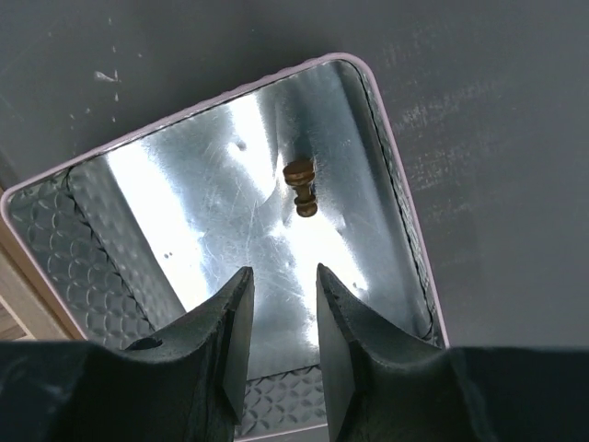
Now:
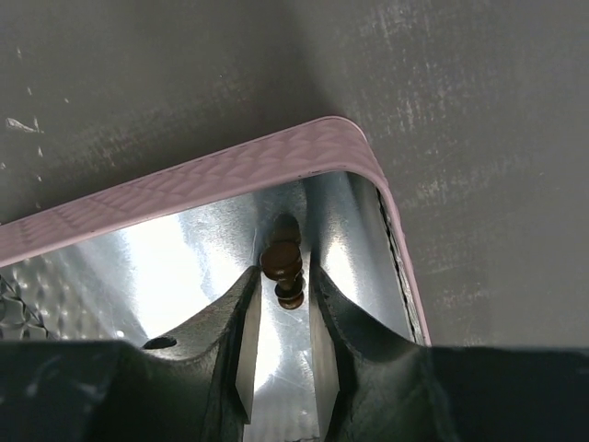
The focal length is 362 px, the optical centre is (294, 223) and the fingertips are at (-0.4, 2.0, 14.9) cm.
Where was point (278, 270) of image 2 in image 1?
[296, 174]
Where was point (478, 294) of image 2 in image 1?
[461, 207]
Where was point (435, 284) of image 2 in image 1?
[425, 200]
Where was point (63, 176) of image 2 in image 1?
[132, 116]
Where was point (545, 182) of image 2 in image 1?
[503, 104]
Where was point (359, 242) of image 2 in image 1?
[359, 155]
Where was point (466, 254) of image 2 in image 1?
[447, 170]
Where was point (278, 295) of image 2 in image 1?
[296, 203]
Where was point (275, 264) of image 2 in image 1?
[293, 171]
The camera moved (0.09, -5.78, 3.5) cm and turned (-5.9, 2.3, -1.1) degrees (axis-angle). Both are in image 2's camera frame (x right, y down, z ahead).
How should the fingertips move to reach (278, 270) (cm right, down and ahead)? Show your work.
Same point in image 1: (296, 174)
Lens distortion: small
With the camera's turn undone = (296, 174) rotated by (5.9, -2.3, 1.1) degrees = (283, 135)
Parallax in y = 135 - 270 = -135 px
Pixels from centre = 135 - 223 = -88 px
Depth = (focal length * move down - pixels from centre * move ahead) / parallax = (362 * (-5.78) - (-88) * 3.5) / (-135) = (-2092.36 - (-308)) / (-135) = -1784.36 / (-135) = 13.2 cm
Right of the camera = (x - centre x) * depth / focal length = (278 - 294) * 13.2 / 362 = -0.6 cm
Down from the camera = (y - centre y) * depth / focal length = (270 - 223) * 13.2 / 362 = 1.7 cm
From the fingertips = (right, down, depth) - fingertips = (-0.6, 1.7, 13.2) - (-0.4, 2.0, 14.9) = (-0.2, -0.3, -1.7) cm
Between the fingers? maybe
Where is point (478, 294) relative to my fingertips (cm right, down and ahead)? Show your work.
Same point in image 1: (461, 207)
Lens distortion: small
With the camera's turn undone = (461, 207) rotated by (5.9, -2.3, 1.1) degrees = (446, 173)
Parallax in y = 173 - 294 = -121 px
Pixels from centre = 173 - 223 = -50 px
Depth = (focal length * move down - pixels from centre * move ahead) / parallax = (362 * (-5.78) - (-50) * 3.5) / (-121) = (-2092.36 - (-175)) / (-121) = -1917.36 / (-121) = 15.8 cm
Right of the camera = (x - centre x) * depth / focal length = (478 - 294) * 15.8 / 362 = 8.0 cm
Down from the camera = (y - centre y) * depth / focal length = (294 - 223) * 15.8 / 362 = 3.1 cm
From the fingertips = (right, down, depth) - fingertips = (8.0, 3.1, 15.8) - (-0.4, 2.0, 14.9) = (8.4, 1.1, 0.9) cm
Between the fingers? no
